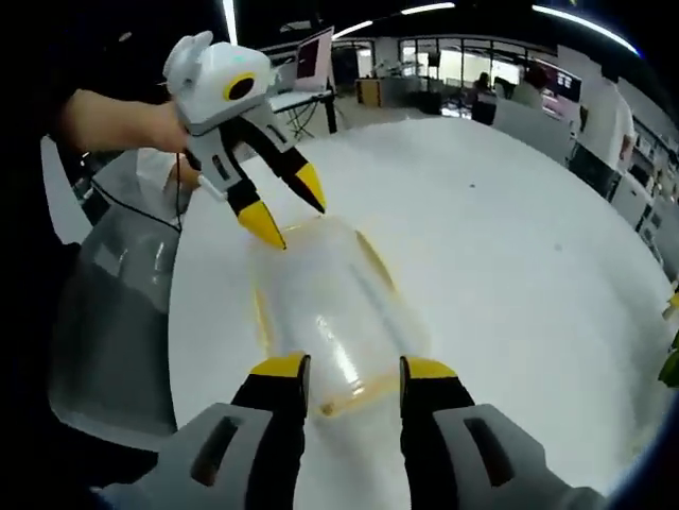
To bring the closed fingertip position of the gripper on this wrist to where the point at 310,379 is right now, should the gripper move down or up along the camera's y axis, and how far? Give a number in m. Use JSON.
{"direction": "down", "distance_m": 0.062}

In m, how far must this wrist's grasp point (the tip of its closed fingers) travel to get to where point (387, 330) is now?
0.101

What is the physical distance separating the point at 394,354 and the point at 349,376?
48mm

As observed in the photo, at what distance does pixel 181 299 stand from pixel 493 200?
569 millimetres

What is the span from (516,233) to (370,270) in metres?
0.256

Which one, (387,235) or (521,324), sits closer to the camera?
(521,324)

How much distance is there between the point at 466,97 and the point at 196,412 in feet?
16.975

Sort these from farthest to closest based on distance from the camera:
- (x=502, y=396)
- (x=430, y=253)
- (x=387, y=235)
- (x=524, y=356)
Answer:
(x=387, y=235) → (x=430, y=253) → (x=524, y=356) → (x=502, y=396)

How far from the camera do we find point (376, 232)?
1.059 ft

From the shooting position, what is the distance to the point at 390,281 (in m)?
0.263

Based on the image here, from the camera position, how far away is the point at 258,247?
32.9 centimetres

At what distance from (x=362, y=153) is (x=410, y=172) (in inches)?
6.14

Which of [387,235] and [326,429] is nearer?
[326,429]

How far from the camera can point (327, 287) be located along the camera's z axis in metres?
0.266

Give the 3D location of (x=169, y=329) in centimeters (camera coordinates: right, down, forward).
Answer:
(-26.0, 10.4, 24.0)

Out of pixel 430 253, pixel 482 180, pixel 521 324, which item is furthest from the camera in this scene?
pixel 482 180

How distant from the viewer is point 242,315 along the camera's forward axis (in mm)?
250

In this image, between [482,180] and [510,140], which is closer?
[482,180]

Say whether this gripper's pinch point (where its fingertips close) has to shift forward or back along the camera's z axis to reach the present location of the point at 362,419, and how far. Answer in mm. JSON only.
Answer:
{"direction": "forward", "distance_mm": 36}

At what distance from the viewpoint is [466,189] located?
15.14 inches

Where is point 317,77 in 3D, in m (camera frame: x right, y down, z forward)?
(-0.102, -0.617, 0.578)

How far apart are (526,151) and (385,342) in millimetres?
864

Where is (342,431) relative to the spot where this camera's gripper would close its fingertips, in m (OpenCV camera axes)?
(-0.016, 0.098, 0.029)

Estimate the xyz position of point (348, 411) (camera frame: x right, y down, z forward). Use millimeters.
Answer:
(1, 138, 170)

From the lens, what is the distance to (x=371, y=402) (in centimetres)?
17.4

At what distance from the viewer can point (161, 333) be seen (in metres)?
0.251

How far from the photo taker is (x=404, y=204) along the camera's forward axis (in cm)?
36.3
